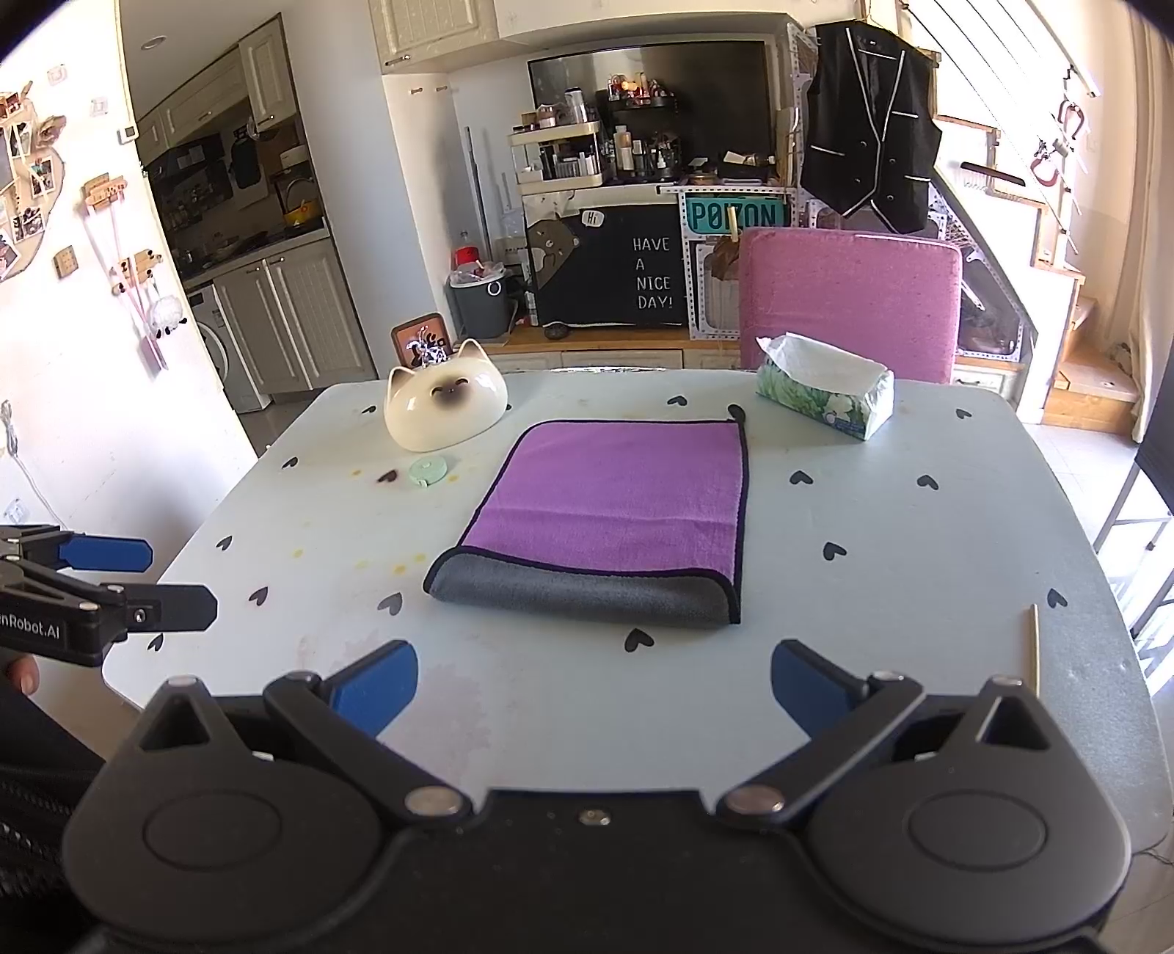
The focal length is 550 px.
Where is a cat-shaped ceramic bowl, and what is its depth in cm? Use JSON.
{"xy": [438, 405], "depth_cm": 68.5}
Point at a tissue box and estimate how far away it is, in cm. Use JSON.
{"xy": [841, 389], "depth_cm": 59.9}
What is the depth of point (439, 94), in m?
1.75
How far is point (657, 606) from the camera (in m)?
0.46
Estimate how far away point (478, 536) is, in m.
0.58
